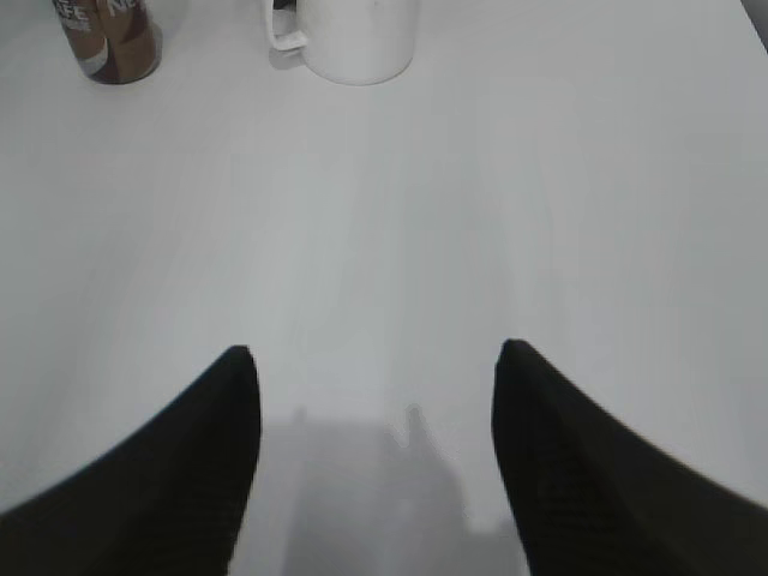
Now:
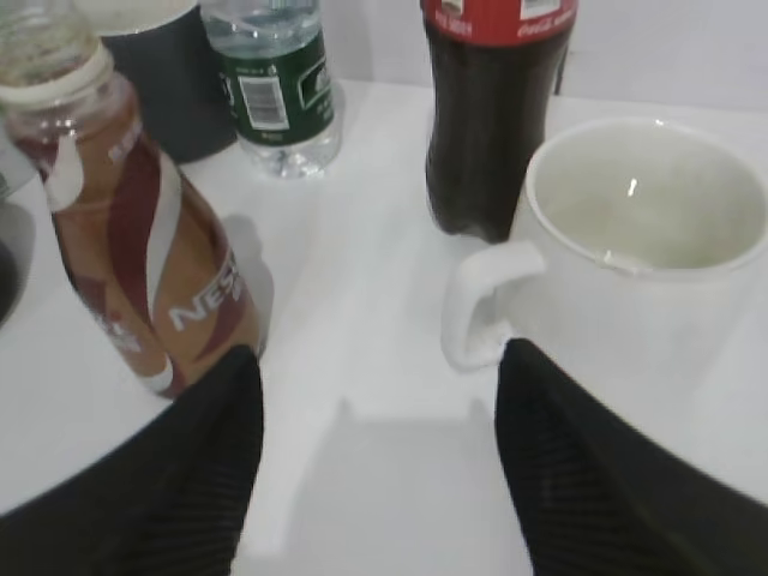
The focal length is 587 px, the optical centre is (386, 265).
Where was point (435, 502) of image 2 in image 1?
[265, 116]
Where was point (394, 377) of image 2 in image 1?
[242, 71]
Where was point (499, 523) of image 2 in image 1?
[299, 121]
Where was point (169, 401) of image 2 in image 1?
[105, 87]
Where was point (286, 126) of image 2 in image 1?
out of view
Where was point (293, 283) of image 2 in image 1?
[175, 33]
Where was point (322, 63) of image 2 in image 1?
out of view
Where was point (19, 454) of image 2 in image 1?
[16, 112]
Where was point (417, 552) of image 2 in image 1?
[256, 133]
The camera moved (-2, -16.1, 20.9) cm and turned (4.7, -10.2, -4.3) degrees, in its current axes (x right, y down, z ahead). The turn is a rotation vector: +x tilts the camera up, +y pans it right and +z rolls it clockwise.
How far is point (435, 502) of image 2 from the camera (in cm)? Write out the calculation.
In image 1: (265, 116)
Lens distortion: small
Corrected for the turn = (265, 116) rotated by (-4.7, 10.2, 4.3) degrees = (382, 164)
Shift in y = 164 − 502 = -338 px
Pixels from centre = 164 − 265 = -101 px
Depth = (focal length × move down − pixels from centre × move ahead) ÷ shift = (587 × (-16.1) − (-101) × 20.9) ÷ (-338) = (-9450.7 − (-2110.9)) ÷ (-338) = -7339.8 ÷ (-338) = 21.7 cm
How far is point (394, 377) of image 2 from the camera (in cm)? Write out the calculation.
In image 1: (242, 71)
Lens distortion: small
Corrected for the turn = (242, 71) rotated by (-4.7, 10.2, 4.3) degrees = (364, 121)
Shift in y = 121 − 377 = -256 px
Pixels from centre = 121 − 265 = -144 px
Depth = (focal length × move down − pixels from centre × move ahead) ÷ shift = (587 × (-16.1) − (-144) × 20.9) ÷ (-256) = (-9450.7 − (-3009.6)) ÷ (-256) = -6441.1 ÷ (-256) = 25.2 cm
